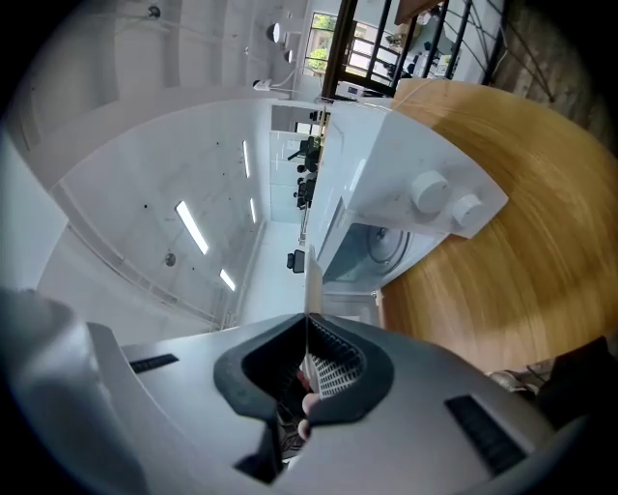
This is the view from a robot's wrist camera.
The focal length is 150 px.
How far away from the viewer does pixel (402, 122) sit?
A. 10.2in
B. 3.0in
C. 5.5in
B. 3.0in
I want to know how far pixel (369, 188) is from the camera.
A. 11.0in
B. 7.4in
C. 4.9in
C. 4.9in
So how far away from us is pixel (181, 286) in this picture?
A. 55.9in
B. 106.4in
B. 106.4in
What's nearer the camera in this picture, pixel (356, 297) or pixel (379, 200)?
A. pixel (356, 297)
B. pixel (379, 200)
B. pixel (379, 200)
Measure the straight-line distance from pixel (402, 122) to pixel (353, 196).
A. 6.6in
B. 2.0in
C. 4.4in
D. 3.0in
D. 3.0in
